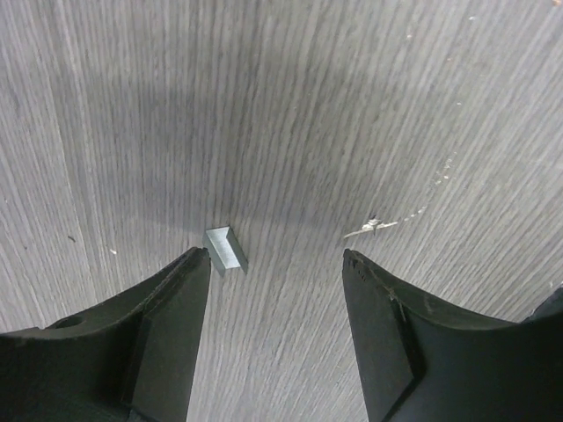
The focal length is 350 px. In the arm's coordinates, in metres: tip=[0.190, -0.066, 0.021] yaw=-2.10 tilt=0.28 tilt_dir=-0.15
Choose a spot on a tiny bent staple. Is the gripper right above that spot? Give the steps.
Tiny bent staple: pixel (374, 225)
Spot straight below the gripper: (277, 238)
Gap right in the picture ~ 0.042 m
Gap up in the picture ~ 0.012 m
Picture right, in the arm's axes = (cos(yaw), sin(yaw)) = (cos(-2.10), sin(-2.10)) = (-0.505, -0.863)
Picture up, in the arm's axes = (-sin(yaw), cos(yaw)) = (0.863, -0.505)
Move = gap right * picture right + gap up * picture up = 0.042 * (-0.505, -0.863) + 0.012 * (0.863, -0.505) = (-0.011, -0.042) m
New position = tip + move = (0.190, -0.066) + (-0.011, -0.042) = (0.179, -0.108) m
Distance to move = sqrt((-0.011)**2 + (-0.042)**2) = 0.043 m
Lined up (within 0.02 m)? 0.043 >= 0.02, so no
